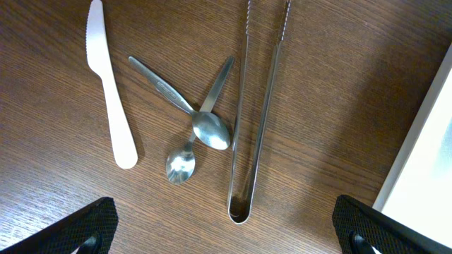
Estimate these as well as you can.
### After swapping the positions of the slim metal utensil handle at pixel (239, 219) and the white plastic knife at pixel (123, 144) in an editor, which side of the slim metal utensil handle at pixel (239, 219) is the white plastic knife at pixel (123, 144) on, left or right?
right

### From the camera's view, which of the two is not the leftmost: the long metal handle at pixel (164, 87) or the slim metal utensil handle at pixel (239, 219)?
the slim metal utensil handle

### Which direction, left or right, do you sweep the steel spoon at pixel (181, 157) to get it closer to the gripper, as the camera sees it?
right

